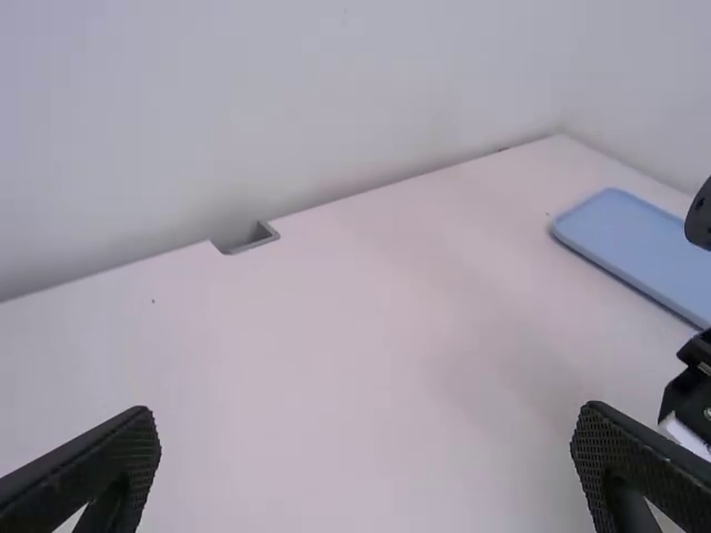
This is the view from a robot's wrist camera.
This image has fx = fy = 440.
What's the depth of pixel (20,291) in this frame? approximately 35.2 centimeters
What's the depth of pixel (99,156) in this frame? approximately 33.5 centimeters
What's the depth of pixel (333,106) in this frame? approximately 47.4 centimeters
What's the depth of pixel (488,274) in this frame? approximately 48.4 centimeters
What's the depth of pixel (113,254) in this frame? approximately 39.2 centimeters
